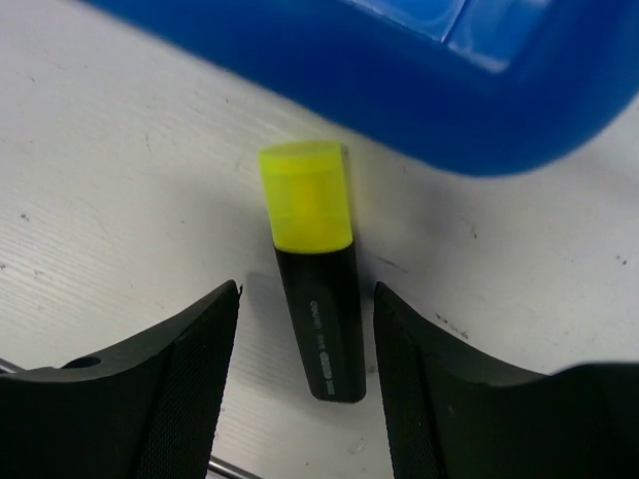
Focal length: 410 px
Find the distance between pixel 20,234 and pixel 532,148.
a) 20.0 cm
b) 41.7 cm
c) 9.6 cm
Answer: a) 20.0 cm
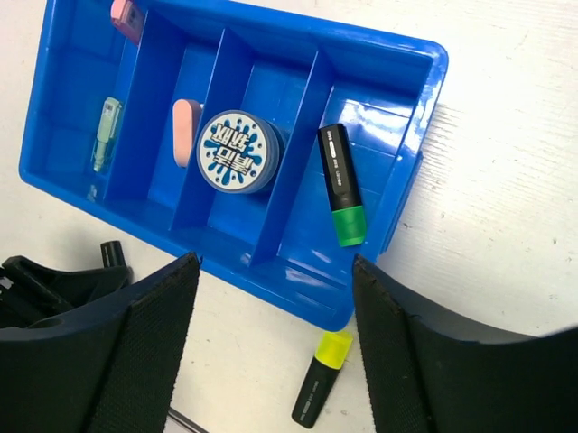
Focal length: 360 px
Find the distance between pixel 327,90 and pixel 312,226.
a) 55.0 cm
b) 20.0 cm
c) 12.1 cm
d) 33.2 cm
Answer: c) 12.1 cm
